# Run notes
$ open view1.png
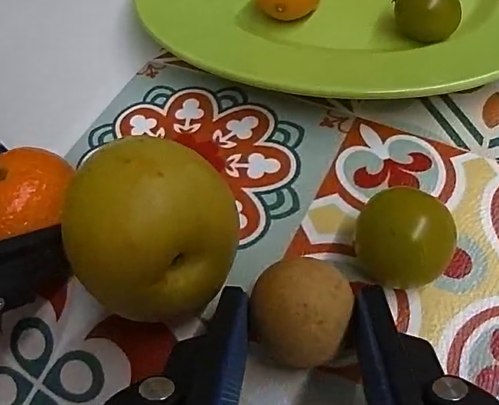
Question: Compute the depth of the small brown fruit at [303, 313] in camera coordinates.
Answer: About 112mm

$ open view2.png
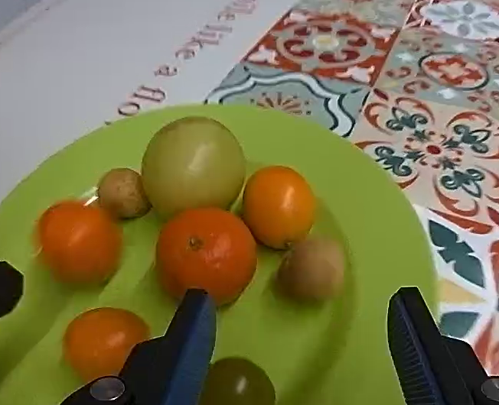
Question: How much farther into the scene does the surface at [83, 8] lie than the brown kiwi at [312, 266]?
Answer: About 257mm

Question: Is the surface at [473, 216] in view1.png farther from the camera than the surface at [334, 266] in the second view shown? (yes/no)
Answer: No

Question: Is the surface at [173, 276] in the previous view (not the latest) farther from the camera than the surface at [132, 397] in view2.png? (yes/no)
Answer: Yes

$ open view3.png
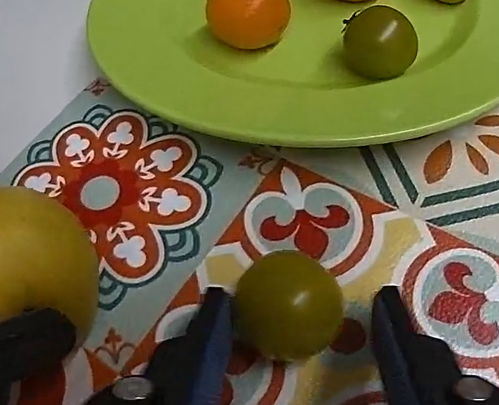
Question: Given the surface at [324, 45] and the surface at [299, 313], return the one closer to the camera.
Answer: The surface at [299, 313]

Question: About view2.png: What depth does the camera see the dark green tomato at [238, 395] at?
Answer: About 154mm

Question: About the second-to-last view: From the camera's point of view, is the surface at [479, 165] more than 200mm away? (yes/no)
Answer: Yes

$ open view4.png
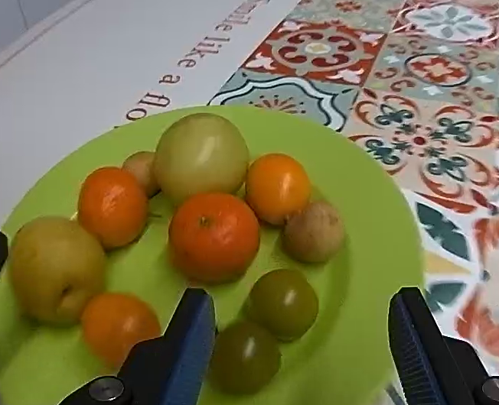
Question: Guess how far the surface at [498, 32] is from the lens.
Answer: About 374mm

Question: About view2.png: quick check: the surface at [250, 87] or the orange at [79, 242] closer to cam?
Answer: The orange at [79, 242]

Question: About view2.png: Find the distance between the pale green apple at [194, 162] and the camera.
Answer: About 205mm

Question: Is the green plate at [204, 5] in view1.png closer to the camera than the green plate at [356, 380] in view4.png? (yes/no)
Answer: No

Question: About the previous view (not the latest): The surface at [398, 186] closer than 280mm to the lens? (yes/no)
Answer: Yes

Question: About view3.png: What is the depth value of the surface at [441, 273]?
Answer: About 136mm

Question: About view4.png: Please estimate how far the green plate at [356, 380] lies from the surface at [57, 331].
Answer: About 140mm

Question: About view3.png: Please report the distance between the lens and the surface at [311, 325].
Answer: About 115mm

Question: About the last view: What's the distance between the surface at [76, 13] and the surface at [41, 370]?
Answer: About 449mm

